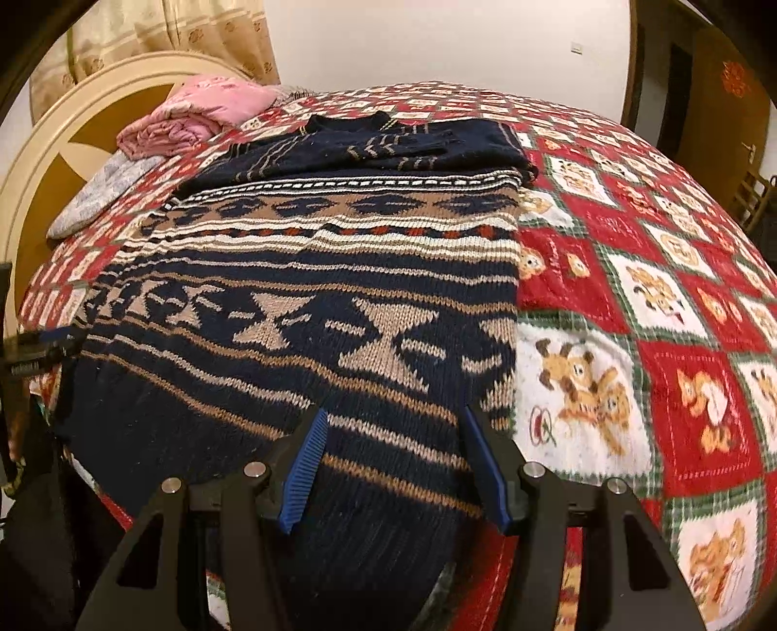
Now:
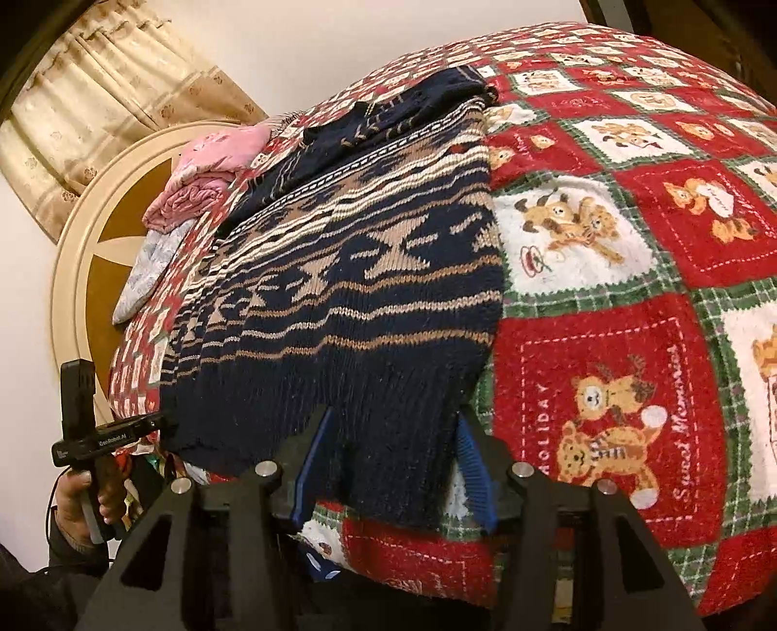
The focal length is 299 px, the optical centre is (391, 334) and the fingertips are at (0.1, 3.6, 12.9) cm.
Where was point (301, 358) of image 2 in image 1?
[232, 431]
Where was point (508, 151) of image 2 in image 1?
[538, 259]
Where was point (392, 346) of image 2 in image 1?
[362, 480]
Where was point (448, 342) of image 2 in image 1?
[436, 510]
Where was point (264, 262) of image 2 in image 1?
[213, 261]
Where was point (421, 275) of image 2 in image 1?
[414, 399]
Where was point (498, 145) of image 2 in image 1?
[528, 245]
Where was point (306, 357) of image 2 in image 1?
[240, 434]
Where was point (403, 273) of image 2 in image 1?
[391, 384]
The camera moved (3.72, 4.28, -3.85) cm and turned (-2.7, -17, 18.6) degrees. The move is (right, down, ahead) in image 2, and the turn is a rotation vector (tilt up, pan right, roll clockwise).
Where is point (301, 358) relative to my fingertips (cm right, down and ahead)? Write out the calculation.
Match in image 1: (232, 431)
Lens distortion: too large to triangulate
Depth ≈ 17.9 cm
Right of the camera ≈ -5.6 cm
Down from the camera ≈ 1.5 cm
Offset = (right, down, depth) - fingertips = (-5.6, 1.5, 17.9) - (0.1, 3.6, 12.9) = (-5.7, -2.1, 5.0) cm
Between the fingers? no
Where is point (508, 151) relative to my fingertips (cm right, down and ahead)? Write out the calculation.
Match in image 1: (538, 259)
Lens distortion: too large to triangulate
Depth ≈ 18.1 cm
Right of the camera ≈ 8.8 cm
Down from the camera ≈ -13.7 cm
Offset = (right, down, depth) - fingertips = (8.8, -13.7, 18.1) - (0.1, 3.6, 12.9) = (8.7, -17.3, 5.2) cm
Between the fingers? no
